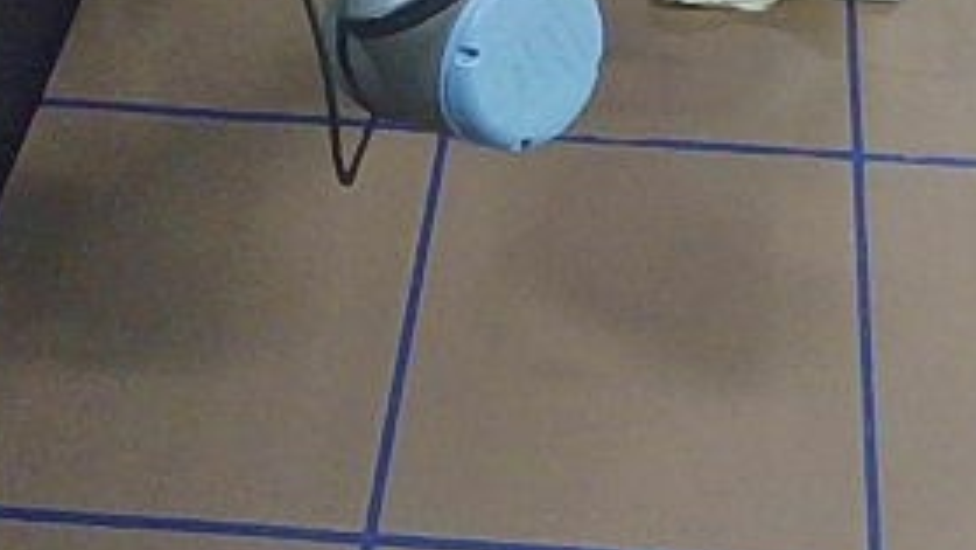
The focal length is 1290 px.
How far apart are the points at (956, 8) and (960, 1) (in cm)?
1.0
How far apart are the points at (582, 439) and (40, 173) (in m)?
0.580
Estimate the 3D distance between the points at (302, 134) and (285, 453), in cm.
32.2
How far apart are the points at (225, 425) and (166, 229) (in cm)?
21.4
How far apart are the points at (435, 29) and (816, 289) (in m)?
0.532
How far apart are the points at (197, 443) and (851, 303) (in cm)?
56.8
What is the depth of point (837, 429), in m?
1.072
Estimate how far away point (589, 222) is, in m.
1.187
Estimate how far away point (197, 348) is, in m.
1.115
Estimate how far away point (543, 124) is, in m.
0.780
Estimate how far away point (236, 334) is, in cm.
111.8
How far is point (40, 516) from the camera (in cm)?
102.9
